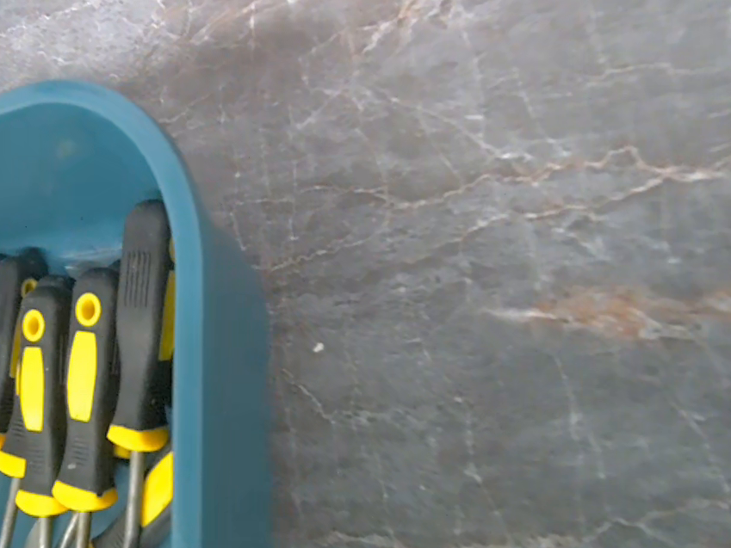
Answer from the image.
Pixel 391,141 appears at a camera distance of 174 mm.
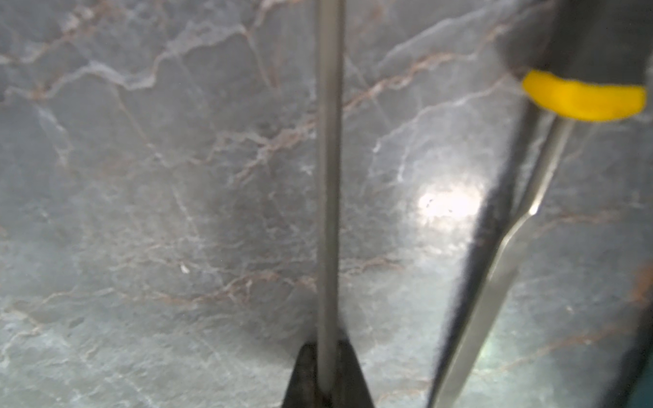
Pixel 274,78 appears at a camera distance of 60 mm.
